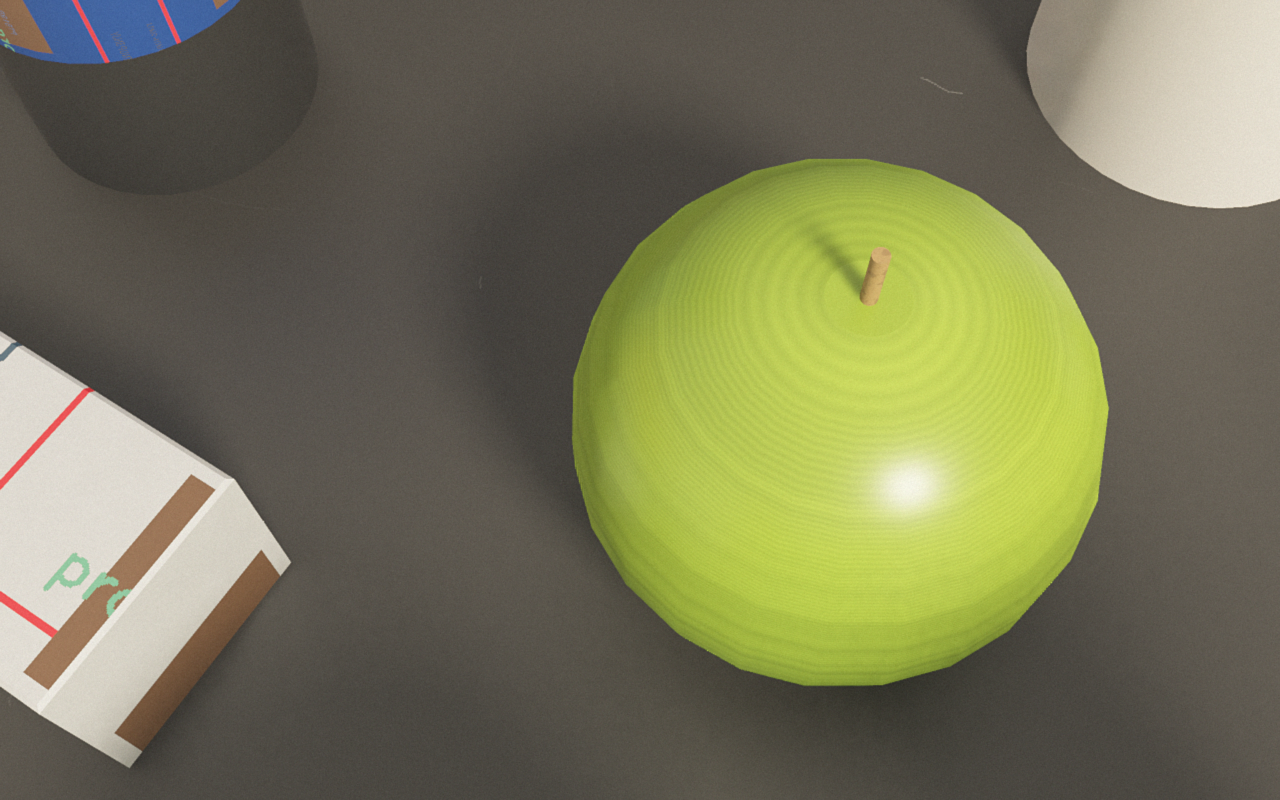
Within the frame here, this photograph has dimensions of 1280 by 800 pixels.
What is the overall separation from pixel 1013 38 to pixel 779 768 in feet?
0.55

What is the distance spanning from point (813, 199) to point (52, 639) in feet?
0.41

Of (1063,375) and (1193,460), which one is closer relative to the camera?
(1063,375)

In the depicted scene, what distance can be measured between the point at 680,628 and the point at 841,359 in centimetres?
5.0

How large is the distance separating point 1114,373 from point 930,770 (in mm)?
86

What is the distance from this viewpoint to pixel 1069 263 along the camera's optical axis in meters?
0.27

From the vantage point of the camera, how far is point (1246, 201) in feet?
0.89

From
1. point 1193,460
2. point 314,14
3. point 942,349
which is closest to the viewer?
point 942,349

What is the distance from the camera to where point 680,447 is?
17.8 centimetres

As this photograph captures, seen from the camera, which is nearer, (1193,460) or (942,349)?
(942,349)

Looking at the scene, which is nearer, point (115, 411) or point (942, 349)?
point (942, 349)

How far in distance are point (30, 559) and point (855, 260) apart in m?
0.13

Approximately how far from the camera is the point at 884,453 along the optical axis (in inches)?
6.70

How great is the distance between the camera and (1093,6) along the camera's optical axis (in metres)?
0.25

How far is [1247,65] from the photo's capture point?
0.24 m

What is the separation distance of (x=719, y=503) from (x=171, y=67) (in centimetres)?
13.9

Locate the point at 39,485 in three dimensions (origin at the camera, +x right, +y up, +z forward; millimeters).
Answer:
(-91, -13, 203)

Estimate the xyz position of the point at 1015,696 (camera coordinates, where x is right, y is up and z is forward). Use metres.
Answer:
(0.064, -0.050, 0.228)

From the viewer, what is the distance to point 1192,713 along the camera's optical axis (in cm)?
22.6

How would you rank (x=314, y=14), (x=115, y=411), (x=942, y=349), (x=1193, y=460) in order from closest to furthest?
(x=942, y=349) < (x=115, y=411) < (x=1193, y=460) < (x=314, y=14)

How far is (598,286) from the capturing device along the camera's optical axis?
264mm

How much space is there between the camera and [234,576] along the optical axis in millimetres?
221

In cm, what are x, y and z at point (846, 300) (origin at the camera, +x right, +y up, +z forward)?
(2.7, 1.3, 17.5)
